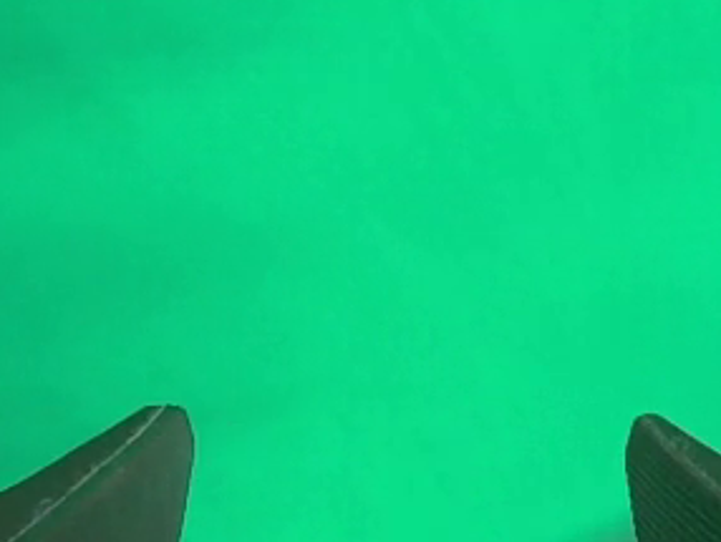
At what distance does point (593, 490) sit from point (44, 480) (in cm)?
27.0

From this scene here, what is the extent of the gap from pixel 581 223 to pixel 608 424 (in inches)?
3.29

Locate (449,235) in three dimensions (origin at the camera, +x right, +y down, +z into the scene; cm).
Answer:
(2.5, -1.0, 27.1)

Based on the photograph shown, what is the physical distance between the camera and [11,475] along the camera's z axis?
245 millimetres

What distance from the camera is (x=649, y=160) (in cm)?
29.0

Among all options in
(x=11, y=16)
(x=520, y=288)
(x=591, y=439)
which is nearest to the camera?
(x=11, y=16)

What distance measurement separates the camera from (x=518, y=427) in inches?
12.47

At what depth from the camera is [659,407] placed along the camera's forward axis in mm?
343

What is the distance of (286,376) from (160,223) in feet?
0.20

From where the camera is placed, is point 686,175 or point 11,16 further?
point 686,175

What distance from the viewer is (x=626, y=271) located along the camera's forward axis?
0.31m

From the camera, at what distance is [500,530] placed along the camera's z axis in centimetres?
33.6

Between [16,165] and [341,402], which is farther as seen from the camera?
[341,402]

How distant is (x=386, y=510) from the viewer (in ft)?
1.01

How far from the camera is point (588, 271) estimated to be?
300mm

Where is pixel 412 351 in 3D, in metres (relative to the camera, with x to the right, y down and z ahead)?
(0.015, 0.023, 0.284)

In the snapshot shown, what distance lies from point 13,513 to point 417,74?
16.8cm

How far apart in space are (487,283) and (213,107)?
3.92 inches

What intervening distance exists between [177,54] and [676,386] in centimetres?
21.5

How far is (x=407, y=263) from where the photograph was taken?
10.58 inches

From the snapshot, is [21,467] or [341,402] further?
[341,402]

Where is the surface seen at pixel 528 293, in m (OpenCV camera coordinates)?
(0.050, 0.007, 0.293)

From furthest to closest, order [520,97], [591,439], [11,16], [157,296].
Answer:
[591,439] → [520,97] → [157,296] → [11,16]
